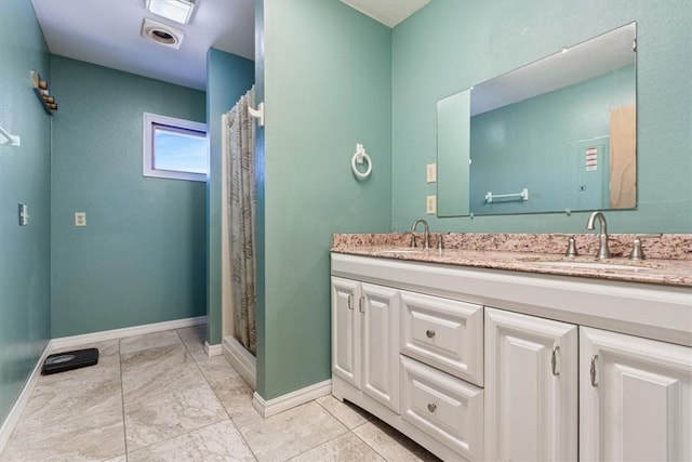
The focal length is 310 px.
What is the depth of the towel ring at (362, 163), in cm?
192.2
